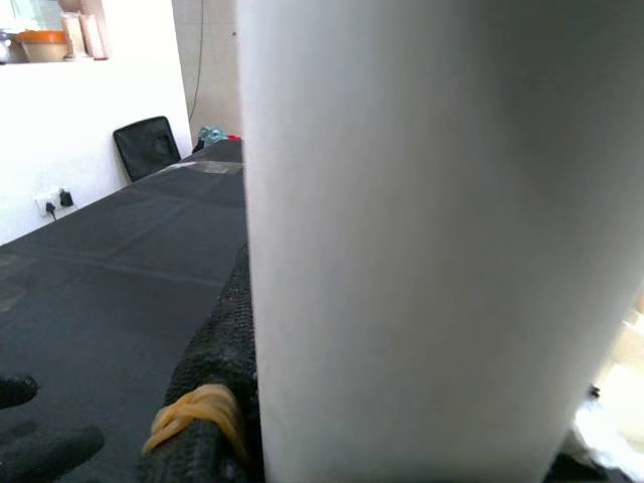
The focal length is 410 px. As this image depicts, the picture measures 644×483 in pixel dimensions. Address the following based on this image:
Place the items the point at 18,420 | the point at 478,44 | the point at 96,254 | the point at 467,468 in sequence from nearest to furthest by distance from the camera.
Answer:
the point at 478,44 → the point at 467,468 → the point at 18,420 → the point at 96,254

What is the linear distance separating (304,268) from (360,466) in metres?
0.032

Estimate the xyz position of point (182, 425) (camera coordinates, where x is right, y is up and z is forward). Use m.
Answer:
(-0.022, -0.029, 0.063)

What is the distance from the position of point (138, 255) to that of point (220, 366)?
0.495 m

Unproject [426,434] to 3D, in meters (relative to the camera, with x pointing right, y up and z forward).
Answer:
(0.014, -0.027, 0.055)

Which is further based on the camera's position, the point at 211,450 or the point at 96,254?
the point at 96,254

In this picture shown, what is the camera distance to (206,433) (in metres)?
0.063

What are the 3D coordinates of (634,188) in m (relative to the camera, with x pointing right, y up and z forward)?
(0.033, 0.005, 0.043)

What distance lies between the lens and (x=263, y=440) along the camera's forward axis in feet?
0.210

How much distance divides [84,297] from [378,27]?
1.556 feet

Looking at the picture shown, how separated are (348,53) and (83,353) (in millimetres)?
395

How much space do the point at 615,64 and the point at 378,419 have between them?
4.9 centimetres

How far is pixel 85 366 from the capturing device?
0.336 meters

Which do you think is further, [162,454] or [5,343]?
[5,343]

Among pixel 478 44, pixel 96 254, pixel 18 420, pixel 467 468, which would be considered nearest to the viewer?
pixel 478 44

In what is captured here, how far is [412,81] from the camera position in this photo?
0.127 feet

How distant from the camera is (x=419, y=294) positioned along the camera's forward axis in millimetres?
47

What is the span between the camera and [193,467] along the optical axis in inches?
2.37

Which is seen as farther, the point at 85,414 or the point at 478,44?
the point at 85,414

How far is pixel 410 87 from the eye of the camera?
0.127 feet

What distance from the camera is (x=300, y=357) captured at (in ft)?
0.182

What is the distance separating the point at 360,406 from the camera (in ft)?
0.180
